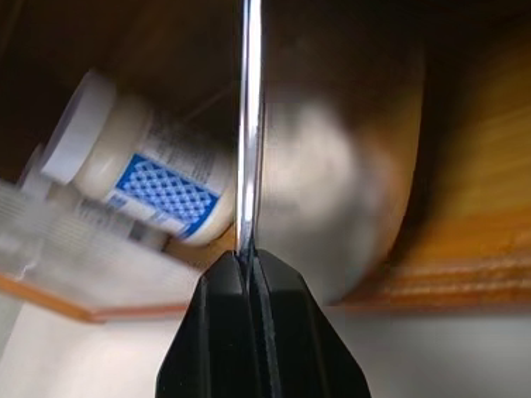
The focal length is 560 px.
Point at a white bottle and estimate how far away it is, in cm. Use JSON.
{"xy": [127, 157], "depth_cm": 28.1}
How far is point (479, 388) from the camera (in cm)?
14.9
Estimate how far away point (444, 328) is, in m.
0.163
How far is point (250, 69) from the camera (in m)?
0.093
